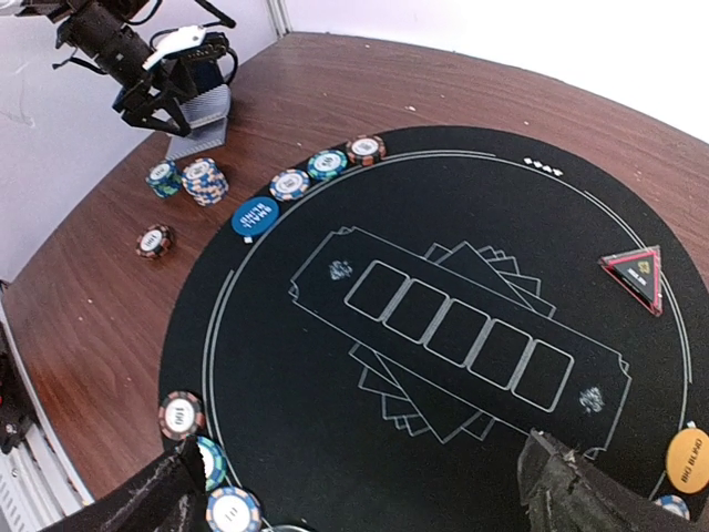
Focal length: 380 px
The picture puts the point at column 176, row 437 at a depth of 240 mm.
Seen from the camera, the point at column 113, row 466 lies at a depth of 236 mm.
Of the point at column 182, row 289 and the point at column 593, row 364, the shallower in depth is the point at column 593, row 364.
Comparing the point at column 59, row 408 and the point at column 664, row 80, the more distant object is the point at column 664, row 80.
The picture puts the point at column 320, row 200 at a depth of 358 mm.
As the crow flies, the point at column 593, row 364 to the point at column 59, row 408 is 474 mm.
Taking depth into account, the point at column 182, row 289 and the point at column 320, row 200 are 157 mm apart.
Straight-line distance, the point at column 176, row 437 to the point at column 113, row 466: 78 mm.
